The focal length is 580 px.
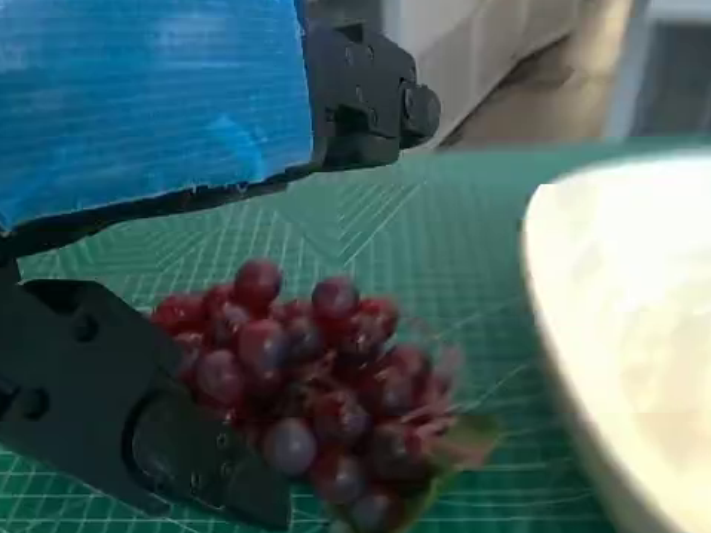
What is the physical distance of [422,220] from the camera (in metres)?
0.360

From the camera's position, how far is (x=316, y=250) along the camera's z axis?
338 mm

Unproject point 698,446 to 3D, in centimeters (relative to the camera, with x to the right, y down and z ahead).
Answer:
(12.6, 6.6, 21.8)

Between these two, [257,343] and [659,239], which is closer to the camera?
[257,343]

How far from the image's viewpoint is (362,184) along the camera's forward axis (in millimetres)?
401

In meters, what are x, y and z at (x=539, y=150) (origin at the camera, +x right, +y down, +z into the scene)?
(0.132, -0.083, 0.429)

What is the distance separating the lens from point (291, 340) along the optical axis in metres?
0.206

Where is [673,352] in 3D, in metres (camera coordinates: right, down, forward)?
(0.136, 0.037, 0.257)

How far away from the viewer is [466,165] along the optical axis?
1.369 feet

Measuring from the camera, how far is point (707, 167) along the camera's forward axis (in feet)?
0.989

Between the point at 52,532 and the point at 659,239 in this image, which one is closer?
the point at 52,532

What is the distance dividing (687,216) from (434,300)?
0.441 feet

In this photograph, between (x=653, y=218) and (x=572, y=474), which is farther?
(x=653, y=218)

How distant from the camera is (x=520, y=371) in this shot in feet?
0.829

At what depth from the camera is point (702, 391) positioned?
239 mm

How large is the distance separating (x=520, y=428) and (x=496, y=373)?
0.030 metres

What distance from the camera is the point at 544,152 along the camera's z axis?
1.399ft

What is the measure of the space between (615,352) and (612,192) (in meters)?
0.082

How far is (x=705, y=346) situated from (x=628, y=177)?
89mm

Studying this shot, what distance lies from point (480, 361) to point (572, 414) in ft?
0.225

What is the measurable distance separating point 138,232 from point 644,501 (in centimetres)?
31.2
